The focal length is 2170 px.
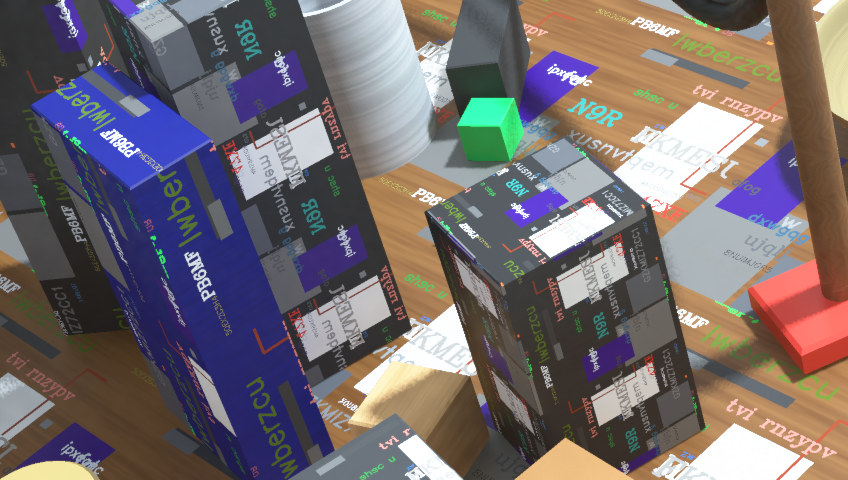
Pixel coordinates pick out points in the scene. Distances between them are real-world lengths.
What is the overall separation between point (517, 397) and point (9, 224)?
15.86 inches

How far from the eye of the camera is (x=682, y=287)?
3.321 feet

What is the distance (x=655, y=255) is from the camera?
0.875 meters

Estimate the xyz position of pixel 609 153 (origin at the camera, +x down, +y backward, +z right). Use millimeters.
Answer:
(-44, -1107, 95)

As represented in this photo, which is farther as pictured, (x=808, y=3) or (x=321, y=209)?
(x=321, y=209)

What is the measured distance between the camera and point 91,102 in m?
0.920

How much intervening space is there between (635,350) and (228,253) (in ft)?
0.569

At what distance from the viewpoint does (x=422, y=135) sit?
1.148 m

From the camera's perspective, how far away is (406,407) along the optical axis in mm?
936

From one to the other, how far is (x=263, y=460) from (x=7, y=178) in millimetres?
199

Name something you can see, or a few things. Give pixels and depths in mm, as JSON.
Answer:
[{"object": "cube", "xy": [490, 129], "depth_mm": 1113}]

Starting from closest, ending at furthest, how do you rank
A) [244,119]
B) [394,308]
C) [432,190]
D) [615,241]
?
1. [615,241]
2. [244,119]
3. [394,308]
4. [432,190]

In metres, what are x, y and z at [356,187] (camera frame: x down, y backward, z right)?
(-0.024, -0.984, -0.031)

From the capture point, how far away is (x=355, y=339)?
1024 mm

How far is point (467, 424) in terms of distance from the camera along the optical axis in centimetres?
94.7

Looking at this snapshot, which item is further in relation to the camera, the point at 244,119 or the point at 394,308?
the point at 394,308

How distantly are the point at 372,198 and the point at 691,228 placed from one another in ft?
0.585

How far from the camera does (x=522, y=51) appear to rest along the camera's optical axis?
3.861 feet
